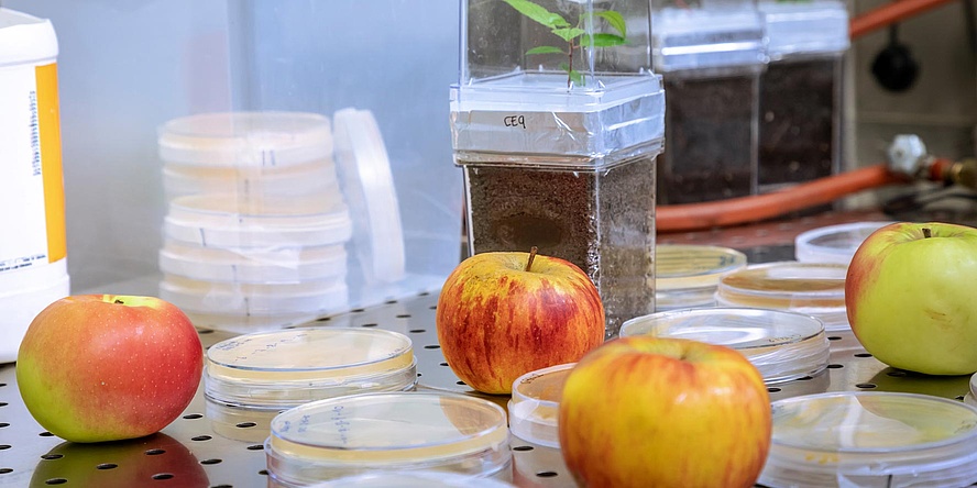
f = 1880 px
greater camera distance (the spot at pixel (217, 189), the orange hose located at (771, 201))	orange hose located at (771, 201)
range the petri dish lid located at (388, 435) to the red apple located at (109, 367) (inches)	5
the stack of petri dish located at (253, 220) depth (from camera) (inches)	38
straight-line distance the orange hose located at (771, 201) to the petri dish located at (307, 365) (inches)	20
the petri dish located at (307, 365) depth from viewpoint (inches)	33
the red apple located at (109, 367) depth (from camera) (inches)	30
